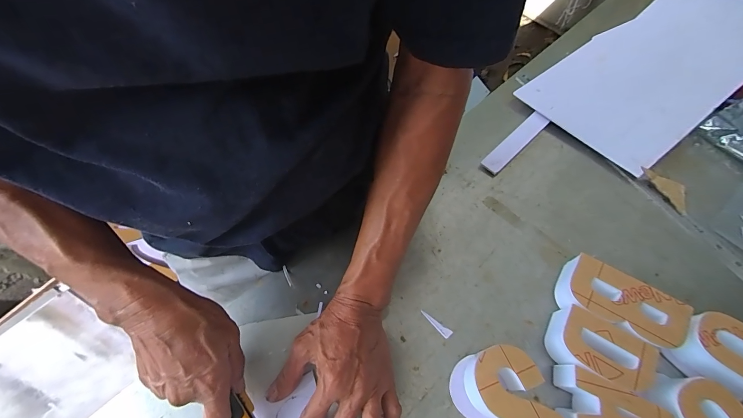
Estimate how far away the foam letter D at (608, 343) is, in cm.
33.2
